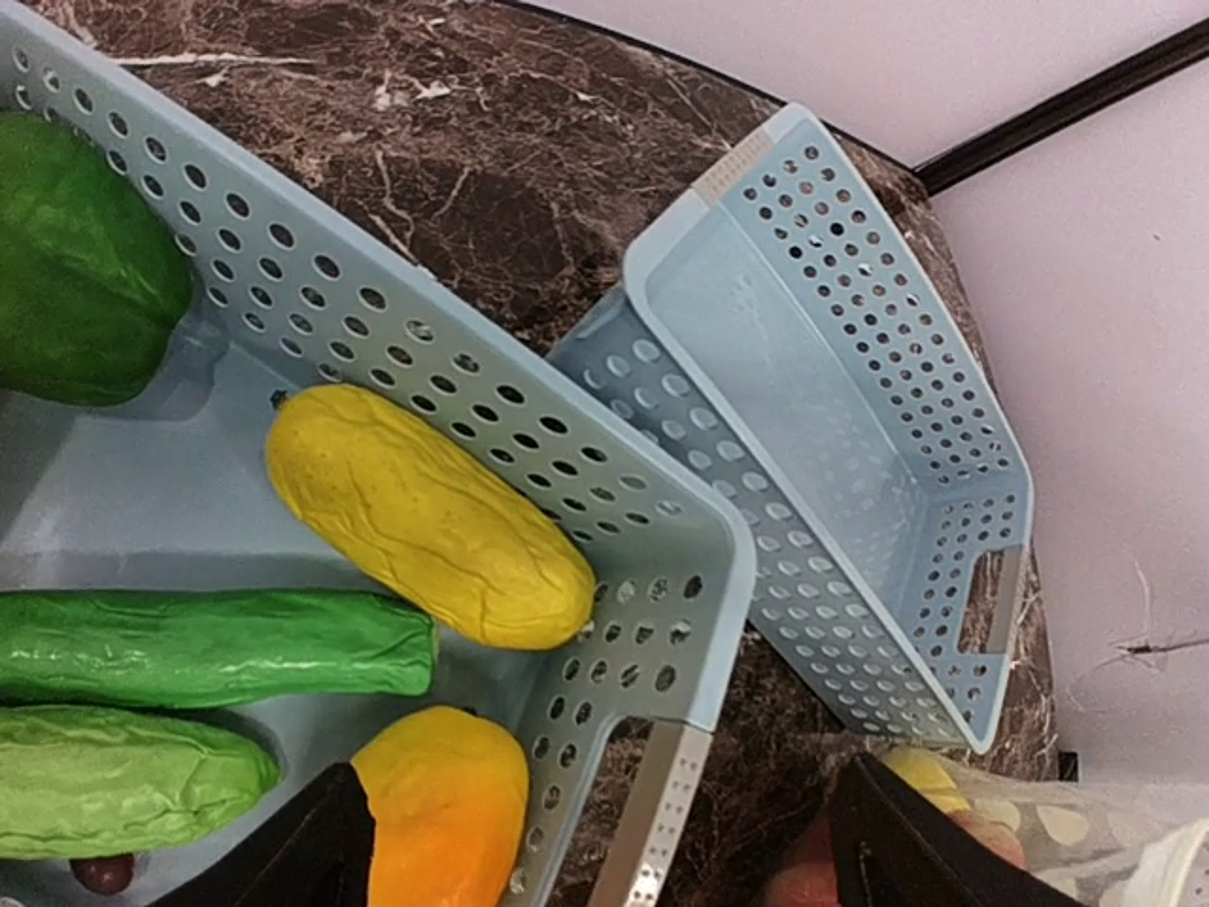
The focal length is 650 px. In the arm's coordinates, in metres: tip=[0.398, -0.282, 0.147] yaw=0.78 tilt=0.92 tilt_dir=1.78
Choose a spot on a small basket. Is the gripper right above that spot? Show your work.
Small basket: pixel (779, 341)
Going straight down, the gripper lands at: (400, 734)
Error right in the image ≈ 0.215 m
Error up in the image ≈ 0.196 m
Image right, in the arm's axes = (cos(yaw), sin(yaw)) = (cos(0.78), sin(0.78)) = (0.711, 0.703)
Image up, in the arm's axes = (-sin(yaw), cos(yaw)) = (-0.703, 0.711)
Move = error right × image right + error up × image up = 0.215 × (0.711, 0.703) + 0.196 × (-0.703, 0.711) = (0.015, 0.291) m
New position = tip + move = (0.398, -0.282) + (0.015, 0.291) = (0.413, 0.009) m
Length of the move = √(0.015² + 0.291²) = 0.291 m
Lined up (within 0.02 m)? 0.291 ≥ 0.02, so no
